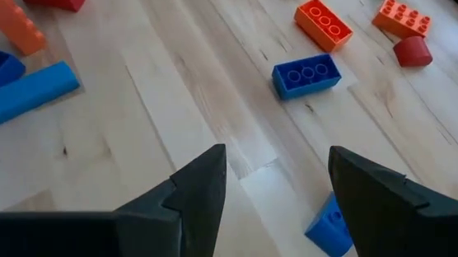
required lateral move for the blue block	right
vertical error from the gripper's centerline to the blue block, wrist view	down 111 mm
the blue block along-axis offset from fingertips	72 mm
